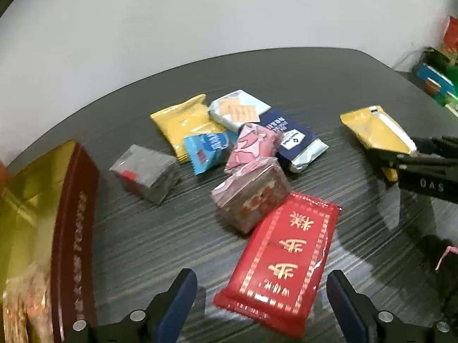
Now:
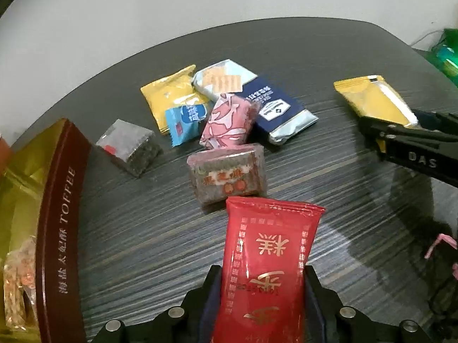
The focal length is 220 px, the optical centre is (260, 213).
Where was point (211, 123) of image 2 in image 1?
[237, 152]
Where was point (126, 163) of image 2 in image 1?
[149, 190]
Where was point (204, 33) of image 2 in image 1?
[204, 63]
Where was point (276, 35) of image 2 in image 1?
[274, 66]
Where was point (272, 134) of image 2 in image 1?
[294, 162]
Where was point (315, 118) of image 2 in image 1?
[326, 147]
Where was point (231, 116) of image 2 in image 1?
[259, 145]
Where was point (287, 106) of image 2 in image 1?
[302, 135]
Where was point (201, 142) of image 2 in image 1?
[227, 170]
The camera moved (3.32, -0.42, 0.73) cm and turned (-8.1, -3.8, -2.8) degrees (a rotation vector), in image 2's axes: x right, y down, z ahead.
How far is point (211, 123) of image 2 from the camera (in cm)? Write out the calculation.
Same point in image 1: (237, 152)
Lens distortion: too large to triangulate
Depth ≈ 15.0 cm
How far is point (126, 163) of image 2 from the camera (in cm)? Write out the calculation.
Same point in image 1: (149, 190)
Lens distortion: too large to triangulate
Depth ≈ 15.0 cm
